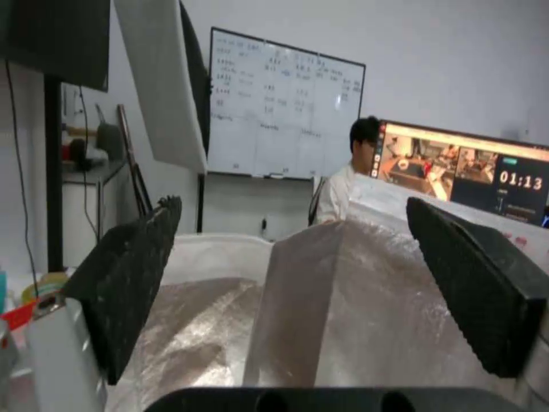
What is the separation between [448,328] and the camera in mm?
218

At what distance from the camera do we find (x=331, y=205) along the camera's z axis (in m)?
1.797

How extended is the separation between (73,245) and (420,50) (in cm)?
343.5

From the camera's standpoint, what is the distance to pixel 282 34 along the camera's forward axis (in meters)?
2.607

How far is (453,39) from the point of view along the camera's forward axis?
10.385 feet

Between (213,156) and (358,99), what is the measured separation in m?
1.560

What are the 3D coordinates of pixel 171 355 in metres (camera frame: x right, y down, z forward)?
(-0.093, 0.100, 0.249)

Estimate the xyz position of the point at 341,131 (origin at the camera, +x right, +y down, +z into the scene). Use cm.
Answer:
(69.6, -58.1, 291.6)

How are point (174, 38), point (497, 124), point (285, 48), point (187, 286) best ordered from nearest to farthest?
point (187, 286)
point (174, 38)
point (285, 48)
point (497, 124)

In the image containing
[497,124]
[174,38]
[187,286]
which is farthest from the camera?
[497,124]

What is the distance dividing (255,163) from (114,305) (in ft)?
8.551

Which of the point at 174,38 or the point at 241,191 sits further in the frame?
the point at 241,191

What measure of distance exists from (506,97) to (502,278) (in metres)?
4.634

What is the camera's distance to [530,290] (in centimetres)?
7.1

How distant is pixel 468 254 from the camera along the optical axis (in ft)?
0.290

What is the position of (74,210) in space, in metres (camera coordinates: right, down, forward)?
(-1.034, 0.017, 1.421)

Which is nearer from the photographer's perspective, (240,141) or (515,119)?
(240,141)

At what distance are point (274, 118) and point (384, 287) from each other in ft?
8.224

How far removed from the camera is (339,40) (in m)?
2.775

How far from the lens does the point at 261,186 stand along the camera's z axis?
2.929 meters

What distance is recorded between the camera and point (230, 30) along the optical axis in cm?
247.0

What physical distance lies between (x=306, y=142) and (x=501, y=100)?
2718 millimetres

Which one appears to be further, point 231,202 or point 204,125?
point 231,202
